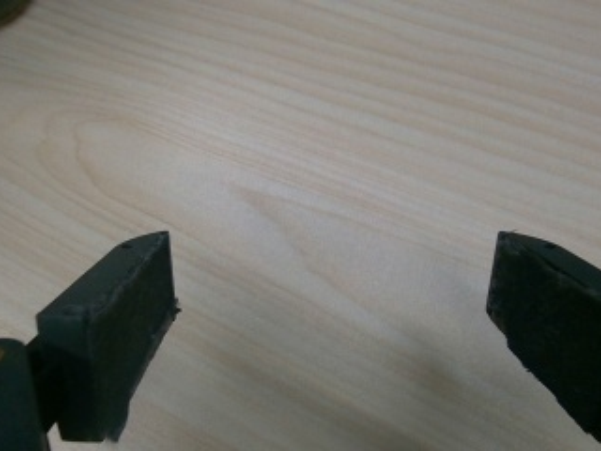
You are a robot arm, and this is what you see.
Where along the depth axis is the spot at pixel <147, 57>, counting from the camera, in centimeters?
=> Its depth is about 17.0 cm.
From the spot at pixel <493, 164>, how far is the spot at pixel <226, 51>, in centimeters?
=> About 11.6 cm apart.
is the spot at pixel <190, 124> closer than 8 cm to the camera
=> Nope
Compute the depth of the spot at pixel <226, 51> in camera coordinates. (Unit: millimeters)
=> Roughly 172 mm from the viewpoint.
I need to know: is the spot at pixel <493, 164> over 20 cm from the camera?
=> Nope
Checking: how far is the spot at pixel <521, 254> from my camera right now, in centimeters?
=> Close to 8.4 cm.
